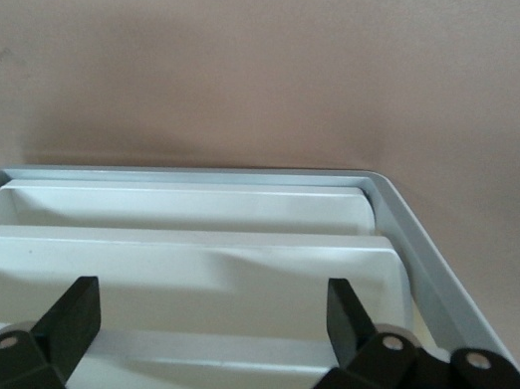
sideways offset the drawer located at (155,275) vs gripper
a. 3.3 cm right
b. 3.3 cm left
b. 3.3 cm left

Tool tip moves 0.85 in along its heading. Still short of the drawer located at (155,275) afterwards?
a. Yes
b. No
a. Yes

